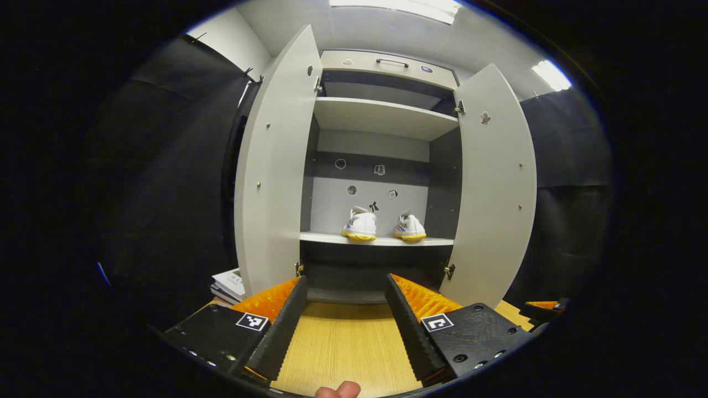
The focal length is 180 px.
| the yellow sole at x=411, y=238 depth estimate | 39.9 cm |
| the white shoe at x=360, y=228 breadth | 6.4 cm |
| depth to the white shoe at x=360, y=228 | 36.5 cm |
